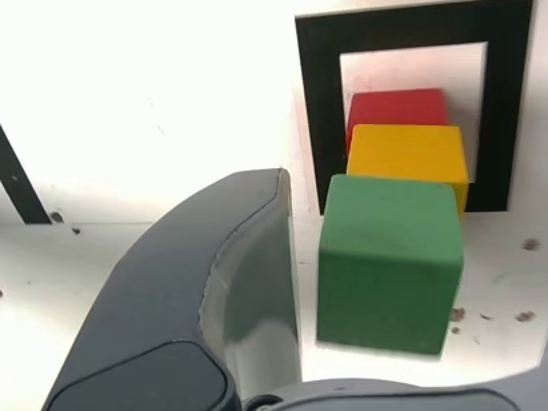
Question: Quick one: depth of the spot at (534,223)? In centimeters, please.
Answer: 26 centimeters

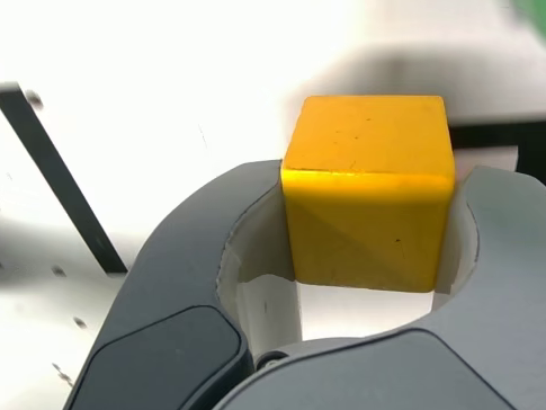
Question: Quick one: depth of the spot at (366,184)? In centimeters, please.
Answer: 10 centimeters

